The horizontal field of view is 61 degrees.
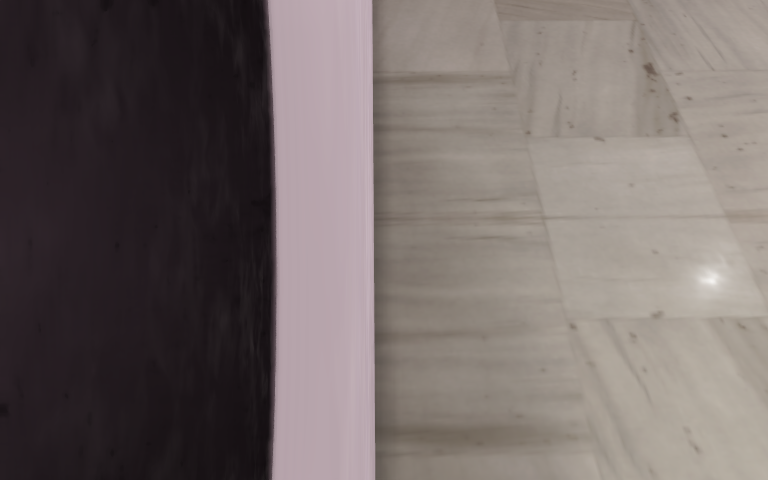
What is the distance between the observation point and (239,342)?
19.25 inches

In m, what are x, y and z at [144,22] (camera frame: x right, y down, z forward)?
(-0.108, -0.098, 0.292)

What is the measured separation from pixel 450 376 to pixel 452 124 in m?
0.622

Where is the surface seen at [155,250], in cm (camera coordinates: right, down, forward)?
(-10.7, 0.5, 30.4)

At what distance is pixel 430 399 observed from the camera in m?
1.037

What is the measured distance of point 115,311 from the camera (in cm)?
25.7

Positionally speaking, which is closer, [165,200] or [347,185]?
[347,185]

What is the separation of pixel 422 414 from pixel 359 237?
0.942 metres

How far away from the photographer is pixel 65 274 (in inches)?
8.49

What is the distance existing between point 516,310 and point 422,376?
0.213 m

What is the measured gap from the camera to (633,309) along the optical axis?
114.6cm

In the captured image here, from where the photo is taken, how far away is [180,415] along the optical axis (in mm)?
340

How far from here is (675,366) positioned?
1076mm

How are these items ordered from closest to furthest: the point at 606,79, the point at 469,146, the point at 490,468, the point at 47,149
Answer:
the point at 47,149 < the point at 490,468 < the point at 469,146 < the point at 606,79

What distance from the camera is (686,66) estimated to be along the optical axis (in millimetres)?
1591

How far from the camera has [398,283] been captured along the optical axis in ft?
3.868

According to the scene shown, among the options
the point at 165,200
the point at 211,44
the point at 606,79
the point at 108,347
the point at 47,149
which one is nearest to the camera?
the point at 47,149

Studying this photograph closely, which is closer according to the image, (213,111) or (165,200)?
(165,200)

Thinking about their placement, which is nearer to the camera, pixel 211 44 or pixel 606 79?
pixel 211 44

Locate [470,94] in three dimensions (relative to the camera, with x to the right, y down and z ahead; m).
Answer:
(0.202, -0.341, 1.519)

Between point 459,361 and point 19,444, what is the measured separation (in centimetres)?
93.3

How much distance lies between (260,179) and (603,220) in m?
0.880

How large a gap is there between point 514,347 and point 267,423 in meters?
0.588
